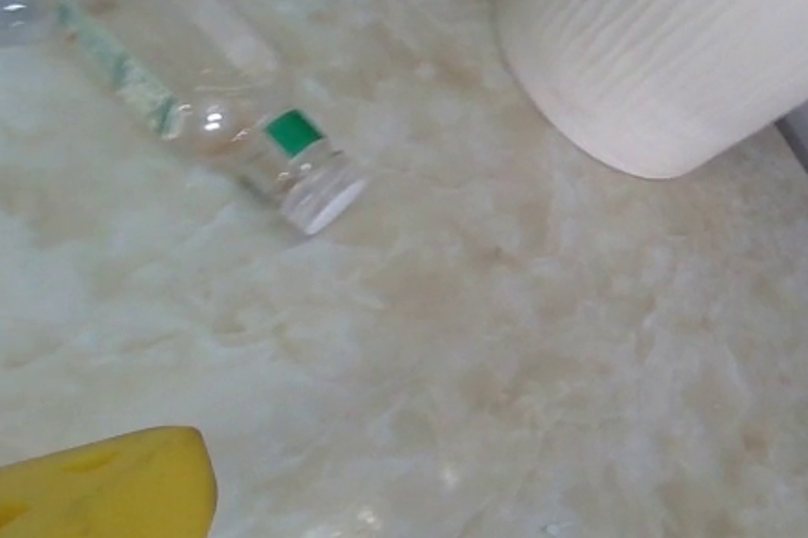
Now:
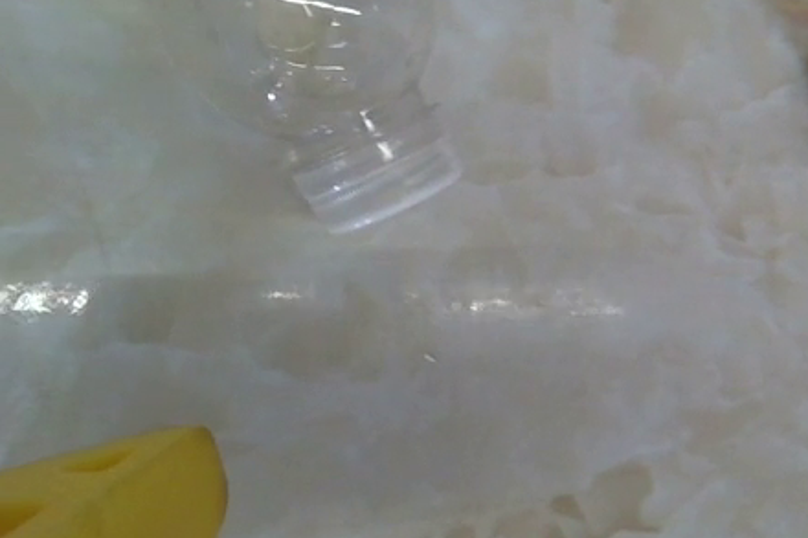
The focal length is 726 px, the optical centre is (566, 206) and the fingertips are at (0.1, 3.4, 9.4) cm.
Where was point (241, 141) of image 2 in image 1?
out of view
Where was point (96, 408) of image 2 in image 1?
out of view
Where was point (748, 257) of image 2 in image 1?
[256, 341]
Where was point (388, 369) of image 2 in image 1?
out of view
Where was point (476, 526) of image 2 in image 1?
out of view
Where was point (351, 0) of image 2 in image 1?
out of view
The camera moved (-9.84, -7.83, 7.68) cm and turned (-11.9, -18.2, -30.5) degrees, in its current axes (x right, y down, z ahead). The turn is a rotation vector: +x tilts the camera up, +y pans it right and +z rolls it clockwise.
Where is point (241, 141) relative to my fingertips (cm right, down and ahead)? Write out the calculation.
Same point in image 1: out of view, so can't triangulate
Depth by eye ≈ 20.0 cm
Right of the camera = (x − centre x) × depth ÷ focal length = (241 − 566) × 20.0 ÷ 726 = -9.0 cm
Down from the camera = (y − centre y) × depth ÷ focal length = (141 − 206) × 20.0 ÷ 726 = -1.8 cm
Offset = (right, down, depth) − fingertips = (-9.0, -1.8, 20.0) − (0.1, 3.4, 9.4) = (-9.1, -5.2, 10.6) cm
Between the fingers? no
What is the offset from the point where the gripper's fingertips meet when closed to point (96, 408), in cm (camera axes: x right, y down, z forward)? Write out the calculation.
Same point in image 1: out of view, so can't triangulate
Depth by eye ≈ 18.4 cm
Right of the camera ≈ -12.1 cm
Down from the camera ≈ 5.2 cm
Offset = (right, down, depth) − fingertips = (-12.1, 5.2, 18.4) − (0.1, 3.4, 9.4) = (-12.2, 1.8, 9.0) cm
Between the fingers? no
